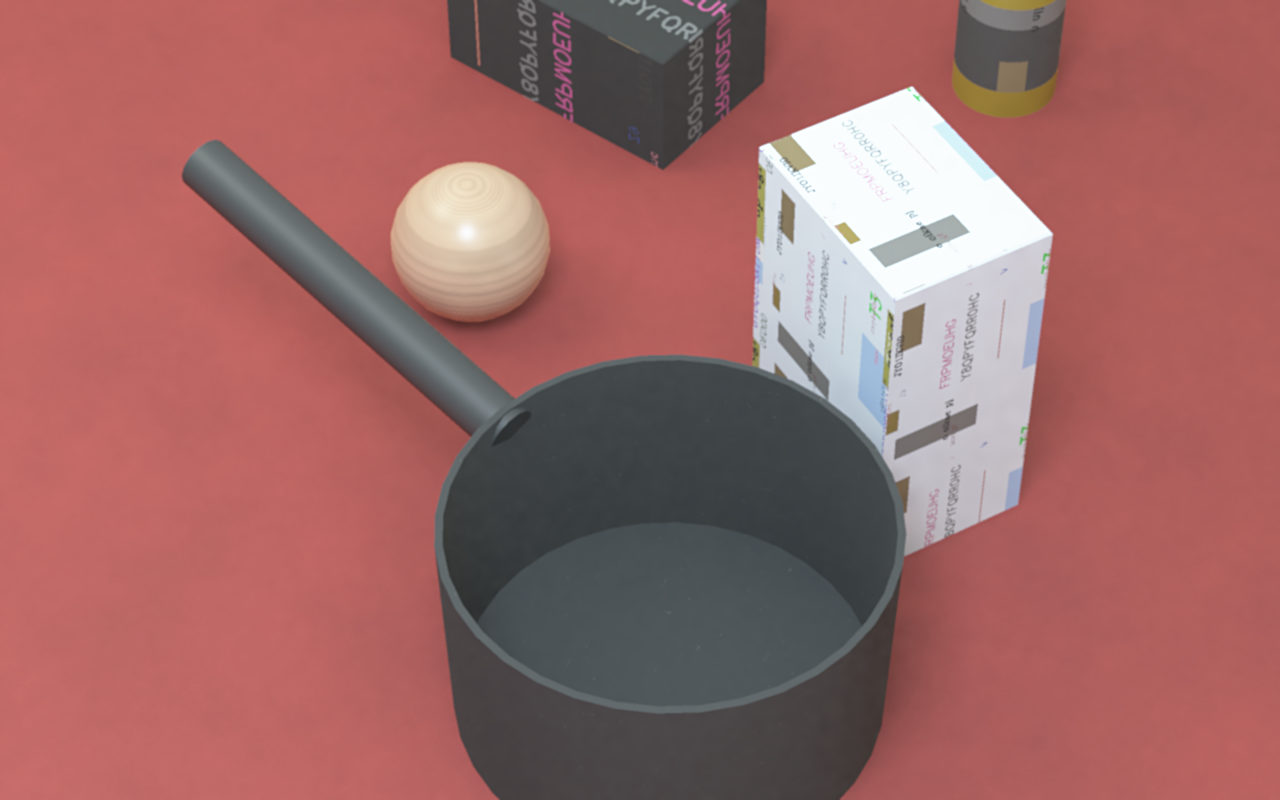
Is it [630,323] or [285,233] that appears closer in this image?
[285,233]

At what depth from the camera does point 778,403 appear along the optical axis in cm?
118.4

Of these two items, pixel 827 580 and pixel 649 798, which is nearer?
pixel 649 798

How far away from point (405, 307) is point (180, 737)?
7.21 inches

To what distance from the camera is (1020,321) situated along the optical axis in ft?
3.85

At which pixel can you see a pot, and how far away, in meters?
[633, 553], 1.238 meters

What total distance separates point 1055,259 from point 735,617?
0.810 feet

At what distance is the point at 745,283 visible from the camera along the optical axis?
1346mm

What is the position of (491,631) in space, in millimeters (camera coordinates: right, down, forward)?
(-57, 89, 1212)

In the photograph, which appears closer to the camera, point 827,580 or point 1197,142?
point 827,580

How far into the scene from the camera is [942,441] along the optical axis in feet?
3.94

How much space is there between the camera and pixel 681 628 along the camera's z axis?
1.21m

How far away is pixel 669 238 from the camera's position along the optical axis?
4.480 ft

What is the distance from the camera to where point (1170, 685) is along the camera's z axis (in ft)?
3.93

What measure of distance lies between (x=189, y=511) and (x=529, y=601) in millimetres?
147

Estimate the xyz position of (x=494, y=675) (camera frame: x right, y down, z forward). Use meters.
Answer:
(-0.051, 0.097, 1.100)

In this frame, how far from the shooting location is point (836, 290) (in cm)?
116.8

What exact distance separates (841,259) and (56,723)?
0.34m
